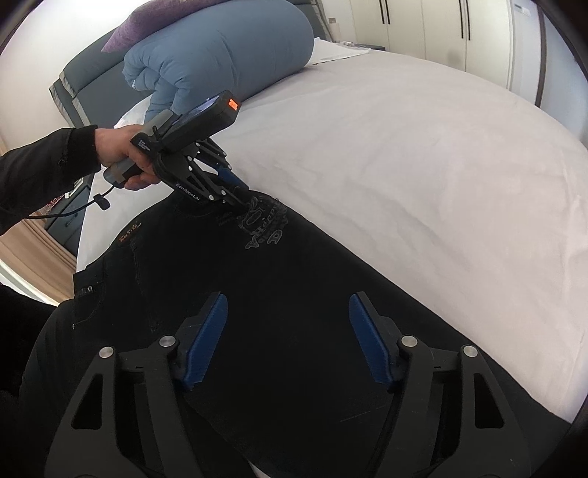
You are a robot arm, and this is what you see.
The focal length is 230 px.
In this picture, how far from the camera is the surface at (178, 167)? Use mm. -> 257 millimeters, roughly.
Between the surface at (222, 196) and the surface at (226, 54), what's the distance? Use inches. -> About 20.0 inches apart.
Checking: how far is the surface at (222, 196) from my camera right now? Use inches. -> 11.8 inches or so.
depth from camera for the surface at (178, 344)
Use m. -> 0.076 meters.
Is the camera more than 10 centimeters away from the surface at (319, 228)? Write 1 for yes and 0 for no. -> 1
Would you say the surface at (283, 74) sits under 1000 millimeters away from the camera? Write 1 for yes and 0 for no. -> 1
